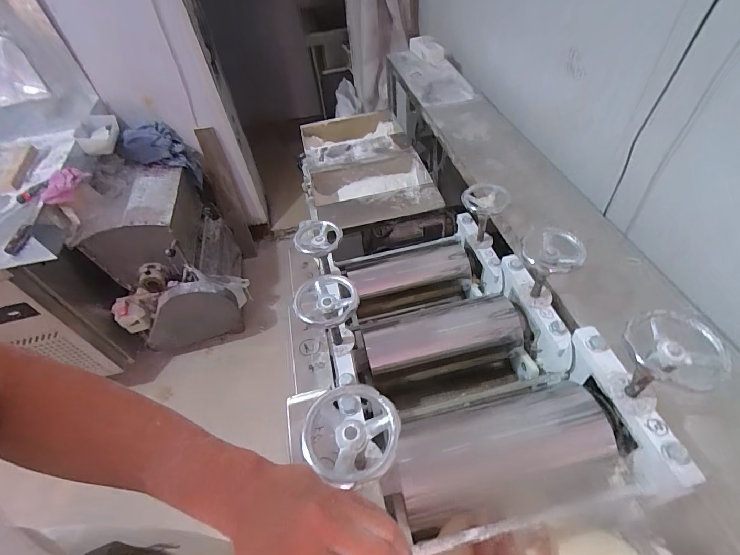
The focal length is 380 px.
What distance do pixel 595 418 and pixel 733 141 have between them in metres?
0.453

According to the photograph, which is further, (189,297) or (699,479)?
(189,297)

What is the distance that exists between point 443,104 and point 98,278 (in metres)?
1.369

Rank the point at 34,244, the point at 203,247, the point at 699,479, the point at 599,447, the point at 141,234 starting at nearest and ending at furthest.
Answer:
the point at 699,479 < the point at 599,447 < the point at 34,244 < the point at 141,234 < the point at 203,247

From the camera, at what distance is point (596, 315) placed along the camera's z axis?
0.520m

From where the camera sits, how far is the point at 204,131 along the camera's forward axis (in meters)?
1.628

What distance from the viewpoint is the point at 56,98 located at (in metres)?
1.393

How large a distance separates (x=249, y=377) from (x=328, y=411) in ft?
4.842

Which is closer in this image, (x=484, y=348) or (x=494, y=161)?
(x=484, y=348)

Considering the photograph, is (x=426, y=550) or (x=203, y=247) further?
(x=203, y=247)

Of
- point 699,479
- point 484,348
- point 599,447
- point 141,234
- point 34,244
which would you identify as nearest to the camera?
point 699,479

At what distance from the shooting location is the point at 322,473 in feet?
0.906

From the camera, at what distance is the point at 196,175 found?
1.694m

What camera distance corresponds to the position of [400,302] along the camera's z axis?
70.7 cm

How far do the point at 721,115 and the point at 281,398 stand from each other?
1.550 meters

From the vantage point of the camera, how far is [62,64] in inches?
52.57

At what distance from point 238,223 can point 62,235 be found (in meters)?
0.908

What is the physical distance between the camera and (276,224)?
2.205 meters

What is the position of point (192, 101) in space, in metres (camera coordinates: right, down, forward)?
(-0.729, -0.723, 1.542)

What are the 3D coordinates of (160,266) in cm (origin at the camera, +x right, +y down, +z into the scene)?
(-81.0, -4.4, 145.5)

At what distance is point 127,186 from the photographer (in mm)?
1365

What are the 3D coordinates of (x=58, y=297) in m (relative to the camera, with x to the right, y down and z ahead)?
(-1.068, 0.067, 1.292)

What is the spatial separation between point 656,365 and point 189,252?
1.477m
